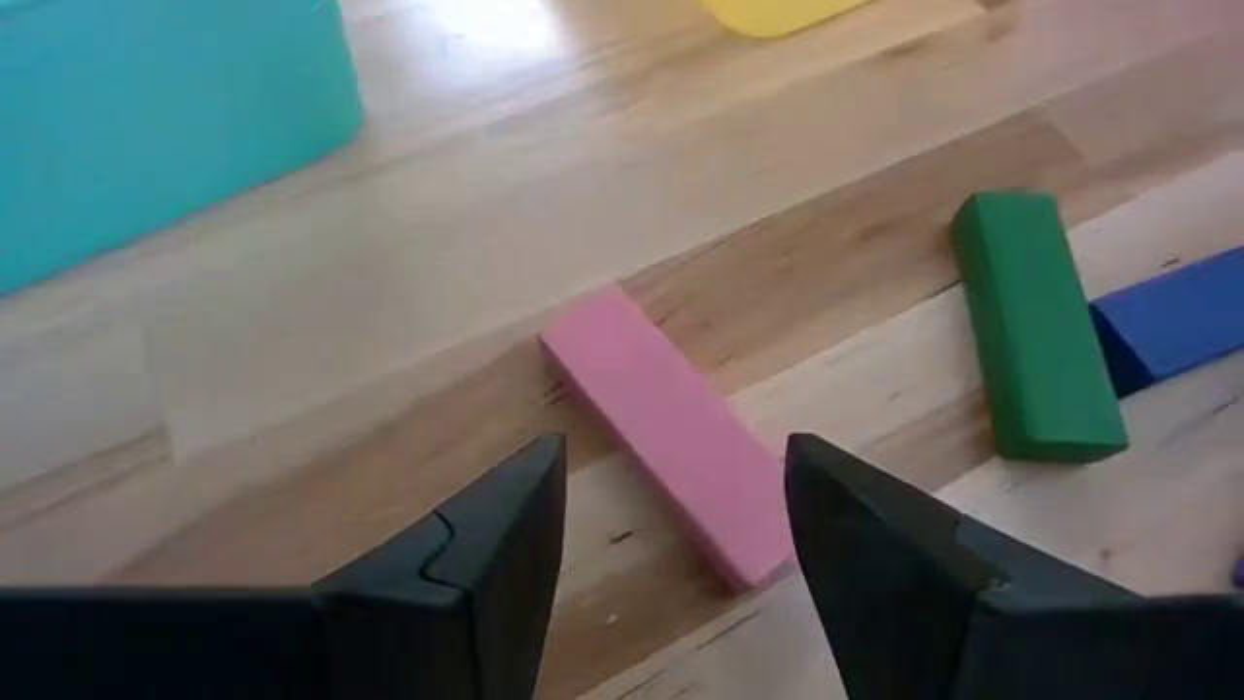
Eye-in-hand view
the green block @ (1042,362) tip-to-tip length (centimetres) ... 7.7
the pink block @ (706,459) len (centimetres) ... 8.0
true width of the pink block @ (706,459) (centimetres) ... 2.6
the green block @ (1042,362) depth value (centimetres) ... 15.6
